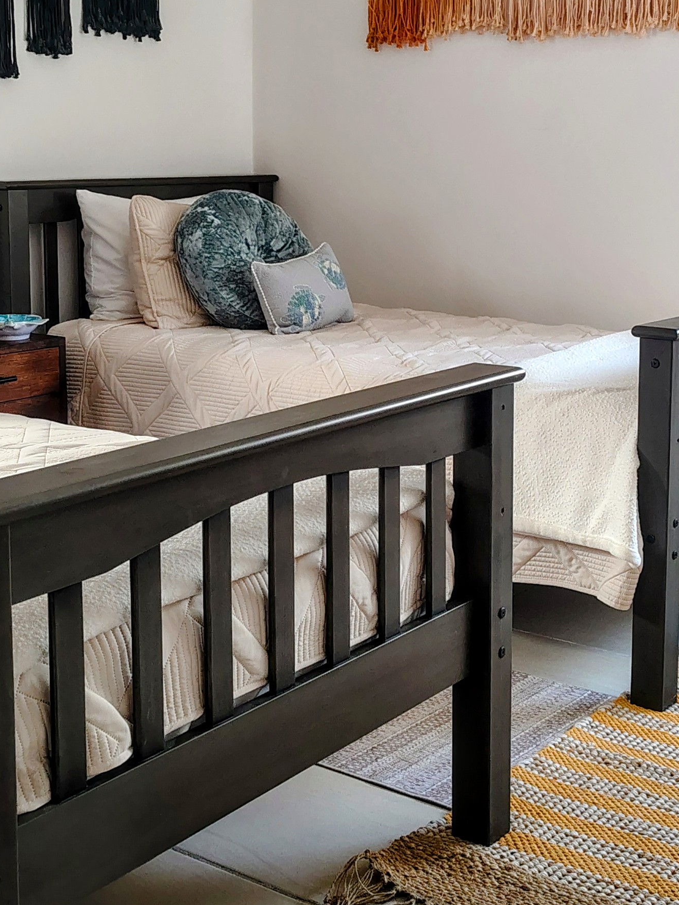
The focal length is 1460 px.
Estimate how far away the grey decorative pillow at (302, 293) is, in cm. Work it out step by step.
Opposite edges: (259, 302), (344, 280)
Real span ≈ 24.1 cm
Span in pixels = √((344 − 259)² + (302 − 280)²) = 88 px
Distance from the camera = focal length × real span ÷ span in pixels = 1460 × 24.1 ÷ 88 = 399.8 cm
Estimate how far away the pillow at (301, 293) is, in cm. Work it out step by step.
Opposite edges: (259, 302), (344, 280)
Real span ≈ 24.1 cm
Span in pixels = √((344 − 259)² + (302 − 280)²) = 88 px
Distance from the camera = focal length × real span ÷ span in pixels = 1460 × 24.1 ÷ 88 = 399.8 cm
